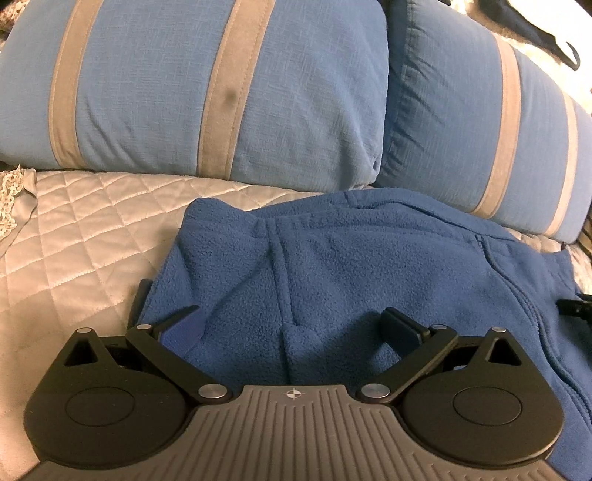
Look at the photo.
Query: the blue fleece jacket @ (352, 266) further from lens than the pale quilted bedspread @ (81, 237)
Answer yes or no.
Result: no
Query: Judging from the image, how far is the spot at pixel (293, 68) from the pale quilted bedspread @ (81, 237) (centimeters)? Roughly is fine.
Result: It's about 27 cm.
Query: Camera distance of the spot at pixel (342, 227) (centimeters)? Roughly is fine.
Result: Close to 18 cm.
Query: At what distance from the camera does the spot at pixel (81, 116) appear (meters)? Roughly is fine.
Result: The camera is 0.21 m from the spot at pixel (81, 116).
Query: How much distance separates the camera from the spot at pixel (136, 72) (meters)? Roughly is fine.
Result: It's roughly 0.21 m from the lens.
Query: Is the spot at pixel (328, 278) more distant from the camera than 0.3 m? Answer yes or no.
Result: no
